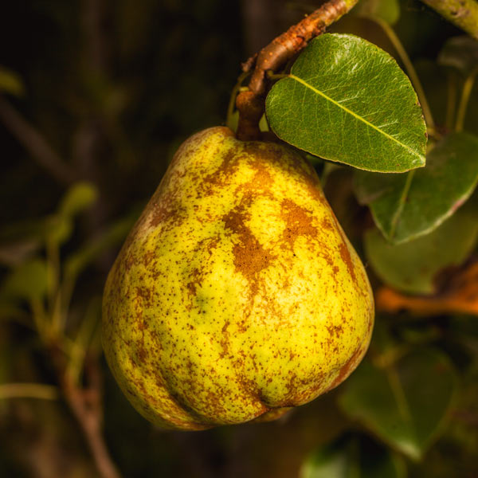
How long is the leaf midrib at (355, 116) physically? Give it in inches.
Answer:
1.9 inches.
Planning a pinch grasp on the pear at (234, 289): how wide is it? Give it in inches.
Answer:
3.1 inches.
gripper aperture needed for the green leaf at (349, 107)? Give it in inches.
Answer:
1.5 inches.
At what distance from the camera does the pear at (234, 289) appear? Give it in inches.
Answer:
9.4 inches.
